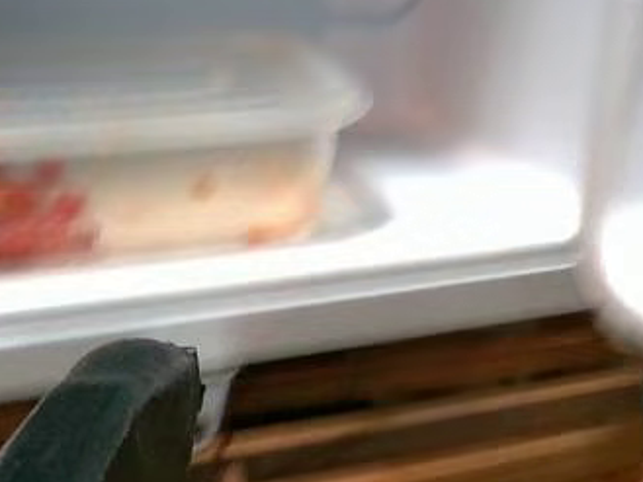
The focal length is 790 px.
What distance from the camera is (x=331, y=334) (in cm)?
28.7

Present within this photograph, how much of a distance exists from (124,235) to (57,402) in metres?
0.211

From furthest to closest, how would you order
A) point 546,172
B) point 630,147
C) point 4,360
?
point 546,172 → point 4,360 → point 630,147

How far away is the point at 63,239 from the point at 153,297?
0.145 feet

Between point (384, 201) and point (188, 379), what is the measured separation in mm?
247

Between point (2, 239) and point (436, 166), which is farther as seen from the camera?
point (436, 166)

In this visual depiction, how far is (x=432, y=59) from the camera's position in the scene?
432 mm

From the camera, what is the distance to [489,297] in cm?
29.7

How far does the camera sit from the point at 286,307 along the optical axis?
0.278m

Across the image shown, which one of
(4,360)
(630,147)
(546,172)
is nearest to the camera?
(630,147)

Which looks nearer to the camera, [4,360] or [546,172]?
[4,360]

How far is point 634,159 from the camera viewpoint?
197mm

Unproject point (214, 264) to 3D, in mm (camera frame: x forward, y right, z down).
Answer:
(281, -37, 9)

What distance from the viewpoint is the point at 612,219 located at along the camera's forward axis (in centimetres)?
20.6

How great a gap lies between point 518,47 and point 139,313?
209mm

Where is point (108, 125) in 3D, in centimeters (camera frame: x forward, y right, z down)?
(26.6, -6.9, -3.7)

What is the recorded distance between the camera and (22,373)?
26.4 centimetres

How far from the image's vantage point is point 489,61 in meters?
0.382

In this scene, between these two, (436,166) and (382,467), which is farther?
(436,166)

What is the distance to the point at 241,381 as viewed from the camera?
284 mm

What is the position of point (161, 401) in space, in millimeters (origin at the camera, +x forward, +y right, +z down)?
(80, -16, 16)

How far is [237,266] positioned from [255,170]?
3.4 centimetres

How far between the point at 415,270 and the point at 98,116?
0.399 feet
